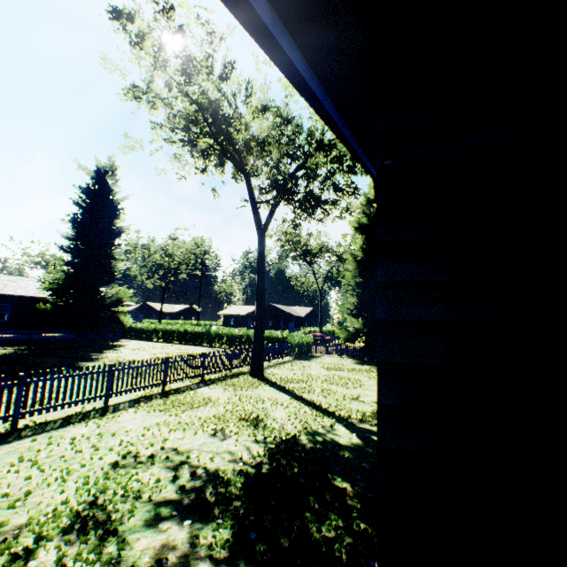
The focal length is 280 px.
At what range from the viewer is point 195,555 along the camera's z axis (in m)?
3.71

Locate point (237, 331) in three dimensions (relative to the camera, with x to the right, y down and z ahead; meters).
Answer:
(-4.95, 5.24, 30.75)

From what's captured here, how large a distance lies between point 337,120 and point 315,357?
2492cm

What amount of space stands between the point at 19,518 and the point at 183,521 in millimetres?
2421

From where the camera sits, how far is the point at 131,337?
3772 centimetres

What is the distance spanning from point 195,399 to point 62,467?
5.32 meters

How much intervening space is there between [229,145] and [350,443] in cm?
1935

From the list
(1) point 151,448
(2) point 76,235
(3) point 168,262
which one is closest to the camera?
(1) point 151,448

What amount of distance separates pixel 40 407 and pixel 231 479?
21.1ft

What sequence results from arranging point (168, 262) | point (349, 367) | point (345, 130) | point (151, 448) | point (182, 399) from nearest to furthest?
1. point (345, 130)
2. point (151, 448)
3. point (182, 399)
4. point (349, 367)
5. point (168, 262)

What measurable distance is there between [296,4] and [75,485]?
23.9ft

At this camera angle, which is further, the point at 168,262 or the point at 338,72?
the point at 168,262

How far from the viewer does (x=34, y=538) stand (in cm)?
378

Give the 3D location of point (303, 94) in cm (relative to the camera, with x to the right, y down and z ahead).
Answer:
(14, -136, 204)

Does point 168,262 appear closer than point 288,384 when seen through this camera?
No

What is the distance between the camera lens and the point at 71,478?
5.29 meters

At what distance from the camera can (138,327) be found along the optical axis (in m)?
37.9

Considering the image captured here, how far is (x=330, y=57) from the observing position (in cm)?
184

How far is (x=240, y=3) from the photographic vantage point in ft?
3.91

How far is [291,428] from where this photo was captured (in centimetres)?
815

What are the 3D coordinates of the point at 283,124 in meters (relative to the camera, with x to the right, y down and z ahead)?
(0.02, -8.82, 15.73)

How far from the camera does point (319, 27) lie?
156 centimetres

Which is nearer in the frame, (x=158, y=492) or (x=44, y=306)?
(x=158, y=492)
